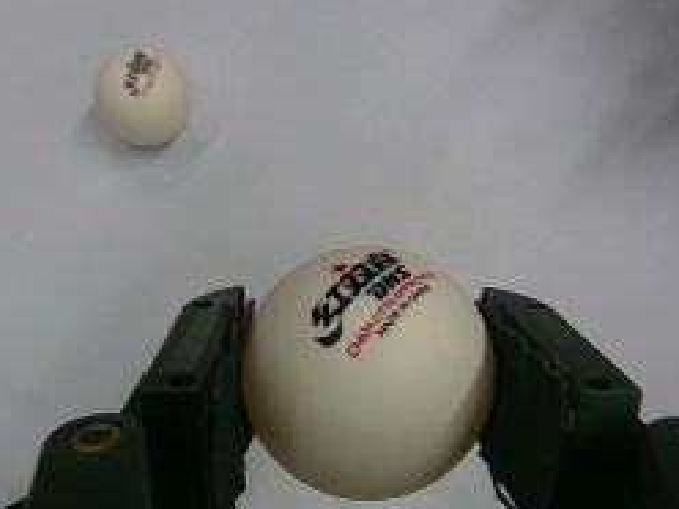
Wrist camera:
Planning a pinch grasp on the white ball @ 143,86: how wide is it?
Just about 3.7 cm.

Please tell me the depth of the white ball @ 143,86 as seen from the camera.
About 23.5 cm from the camera.

